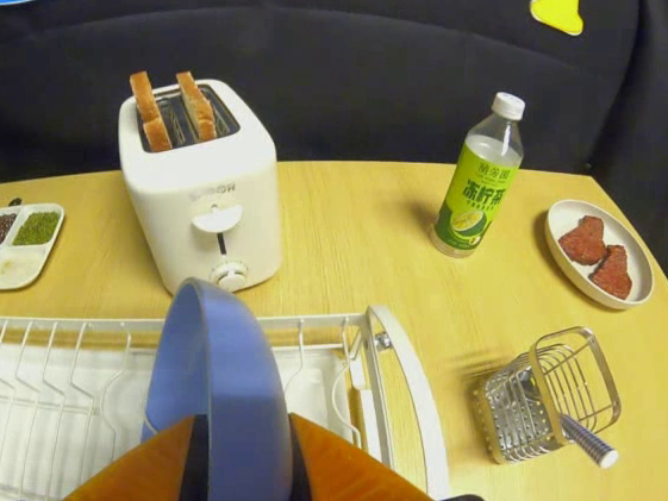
The camera is separated from the spot at <263, 205> by 29.5 cm.
Measured from the camera, the closer of the spot at <338, 496> and the spot at <499, 235> is the spot at <338, 496>.
In this image, the depth of the spot at <308, 270> is roughly 40.5 cm.
The z-distance from the camera to the spot at <286, 388> is 29.2 cm.
The direct distance between the spot at <154, 279> and the spot at <338, 496> works out to 33.0 cm.
